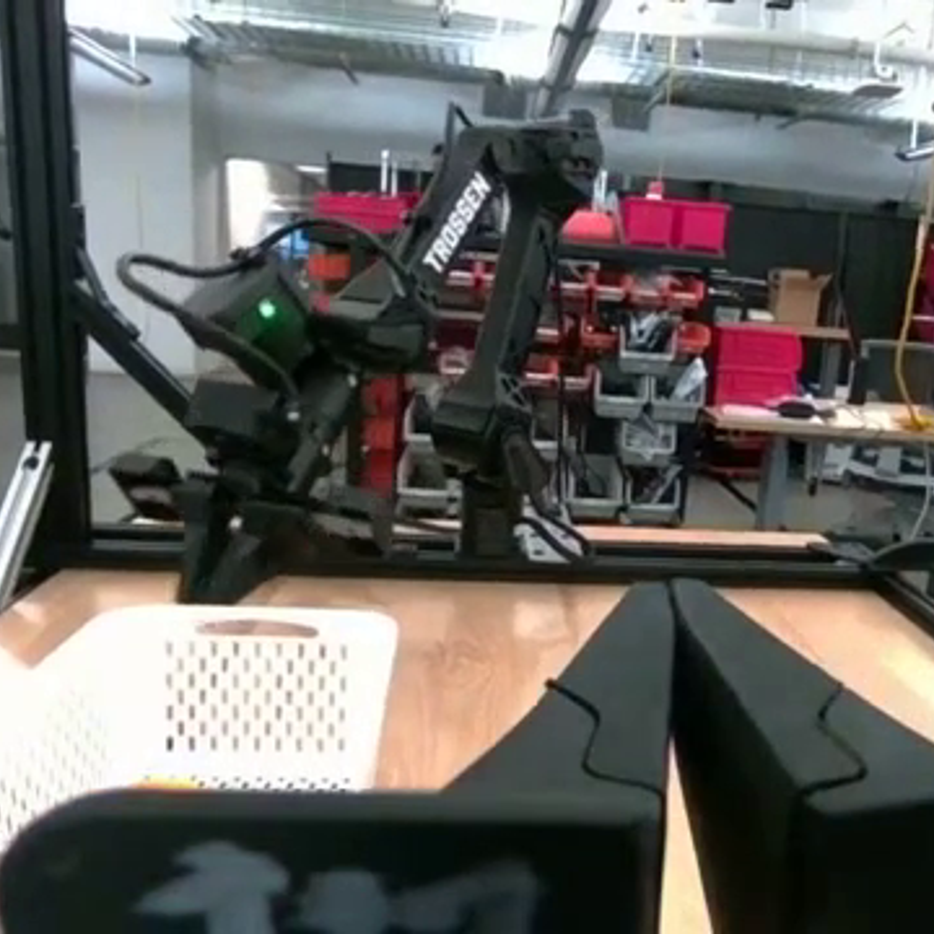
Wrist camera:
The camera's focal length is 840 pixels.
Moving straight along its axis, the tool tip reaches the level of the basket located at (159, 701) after 26.0 cm.
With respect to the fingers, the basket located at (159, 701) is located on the left.
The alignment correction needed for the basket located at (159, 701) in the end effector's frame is 22.6 cm left and 20.4 cm down.
